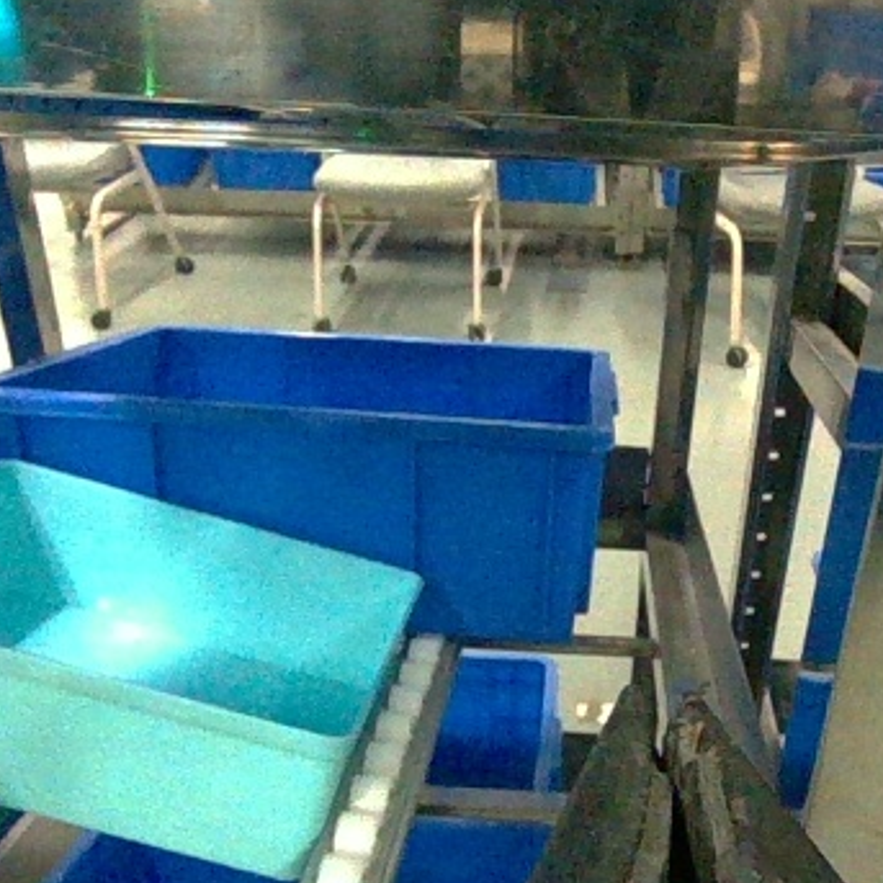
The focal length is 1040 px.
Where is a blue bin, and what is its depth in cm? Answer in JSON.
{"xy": [438, 459], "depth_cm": 75.0}
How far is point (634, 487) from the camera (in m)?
1.07
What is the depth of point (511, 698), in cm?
122.1
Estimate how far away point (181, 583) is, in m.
0.77
